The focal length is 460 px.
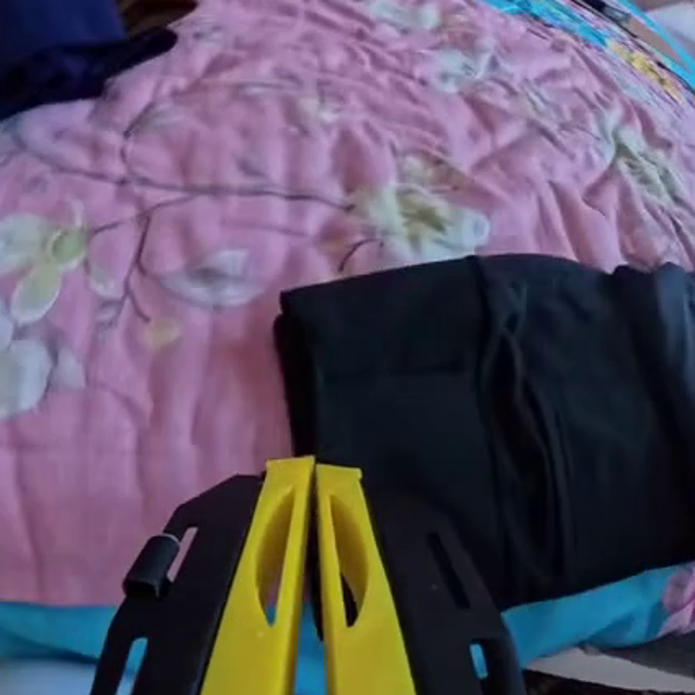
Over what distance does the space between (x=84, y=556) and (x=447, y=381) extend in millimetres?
217

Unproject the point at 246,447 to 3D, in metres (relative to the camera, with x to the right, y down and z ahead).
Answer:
(-0.052, 0.050, 0.228)

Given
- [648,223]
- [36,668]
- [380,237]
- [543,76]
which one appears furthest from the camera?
[543,76]

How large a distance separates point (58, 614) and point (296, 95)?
16.56 inches

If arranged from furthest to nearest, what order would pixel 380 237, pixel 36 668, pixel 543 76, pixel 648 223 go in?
pixel 543 76, pixel 648 223, pixel 380 237, pixel 36 668

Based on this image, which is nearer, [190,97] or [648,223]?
[190,97]

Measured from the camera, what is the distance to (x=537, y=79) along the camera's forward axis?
1.924 feet

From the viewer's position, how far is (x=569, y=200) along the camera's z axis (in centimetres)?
42.5

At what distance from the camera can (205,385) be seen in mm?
236

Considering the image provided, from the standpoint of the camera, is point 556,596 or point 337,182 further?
point 337,182

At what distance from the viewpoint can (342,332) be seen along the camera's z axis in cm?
25.3

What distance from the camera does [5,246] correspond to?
23.7 cm

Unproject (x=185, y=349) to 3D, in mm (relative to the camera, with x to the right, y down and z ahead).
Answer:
(-87, -1, 242)

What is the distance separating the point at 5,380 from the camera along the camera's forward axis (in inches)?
8.03

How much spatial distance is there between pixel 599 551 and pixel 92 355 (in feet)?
1.06

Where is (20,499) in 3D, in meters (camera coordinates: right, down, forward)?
(-0.165, 0.068, 0.187)

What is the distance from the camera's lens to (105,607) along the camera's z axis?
0.19m

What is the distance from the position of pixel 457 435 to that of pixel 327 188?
0.19 meters

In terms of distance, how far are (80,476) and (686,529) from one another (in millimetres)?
398

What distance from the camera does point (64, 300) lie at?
23.3cm

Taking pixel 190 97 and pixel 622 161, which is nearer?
pixel 190 97

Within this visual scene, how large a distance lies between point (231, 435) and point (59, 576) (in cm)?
11.8

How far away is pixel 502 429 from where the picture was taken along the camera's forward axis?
0.26m
